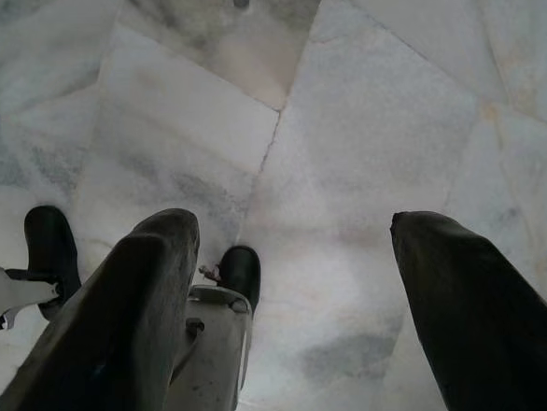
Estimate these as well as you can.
(1) Estimate depth: pixel <395, 406>. (Unit: inches) Leave out the unit.
Solution: 25.7
(2) how far away is pixel <200, 55> from the camera in this shot
(Unit: inches) Leave out the unit.
Solution: 24.5
(3) depth from camera for pixel <49, 30>
(Unit: inches) Leave out the unit.
Solution: 24.3
(4) Of pixel <458, 276> and pixel <60, 125>, which is a longer way from the camera?
Solution: pixel <60, 125>
(5) Tell me the distance from the camera to pixel <92, 111>. (Unit: inches) Leave out the unit.
Solution: 24.5
(6) Report the depth value at pixel <121, 193>. (Unit: inches) Leave out the unit.
Solution: 24.7
(7) What is the Euclidean distance between pixel <60, 125> and pixel <92, 111>, in inches? Leave out the unit.
Solution: 2.3
